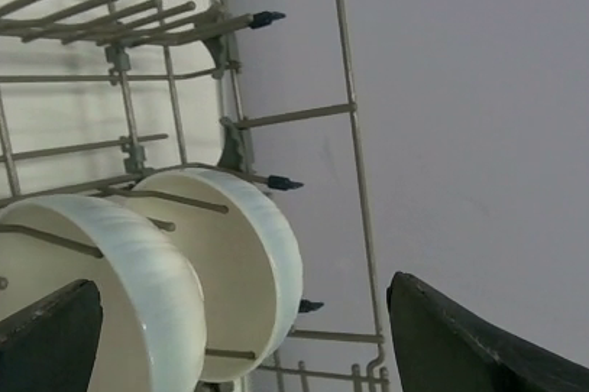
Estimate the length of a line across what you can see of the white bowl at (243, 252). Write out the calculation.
Real size ≈ 10.4 cm
Edges: (187, 170), (269, 354)
Size in the image = √((269 - 187)² + (354 - 170)²) = 201 px
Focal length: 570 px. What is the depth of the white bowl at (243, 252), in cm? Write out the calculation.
Distance from the camera = focal length · real size / size in the image = 570 · 10.4 / 201 = 29.5 cm
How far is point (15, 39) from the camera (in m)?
0.30
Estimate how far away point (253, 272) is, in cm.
28.8
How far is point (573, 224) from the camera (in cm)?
40.8
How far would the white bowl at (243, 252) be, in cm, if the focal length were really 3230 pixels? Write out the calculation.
Distance from the camera = focal length · real size / size in the image = 3230 · 10.4 / 201 = 167.1 cm
